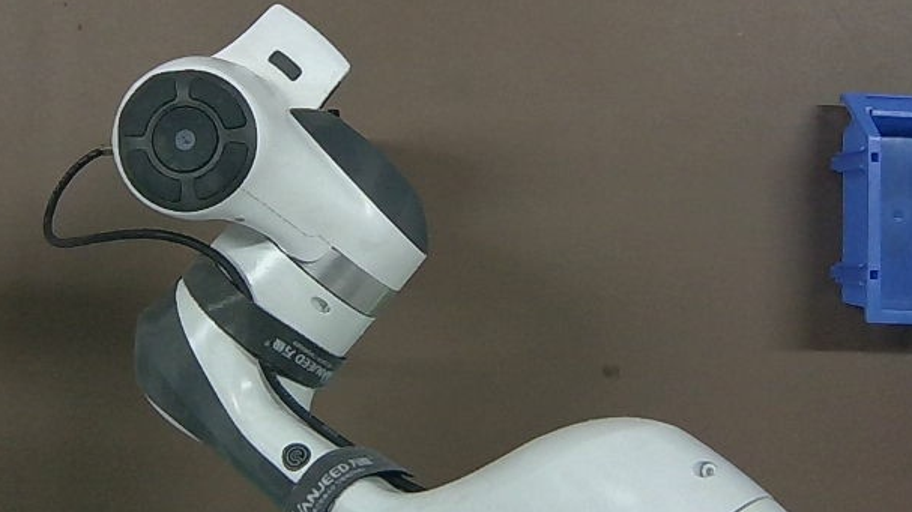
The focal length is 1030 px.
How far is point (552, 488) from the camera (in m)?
0.42
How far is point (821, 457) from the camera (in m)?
0.83
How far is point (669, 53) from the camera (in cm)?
85.4
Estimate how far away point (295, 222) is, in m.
0.52
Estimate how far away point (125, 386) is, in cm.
83.9
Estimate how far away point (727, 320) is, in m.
0.84
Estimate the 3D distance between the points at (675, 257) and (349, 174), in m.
0.40
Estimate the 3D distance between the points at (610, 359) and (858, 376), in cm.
20.3
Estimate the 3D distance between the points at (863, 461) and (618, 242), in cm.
26.4
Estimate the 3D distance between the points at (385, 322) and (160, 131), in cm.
39.1
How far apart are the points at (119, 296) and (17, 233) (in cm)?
9.8
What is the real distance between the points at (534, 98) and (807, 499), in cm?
39.2
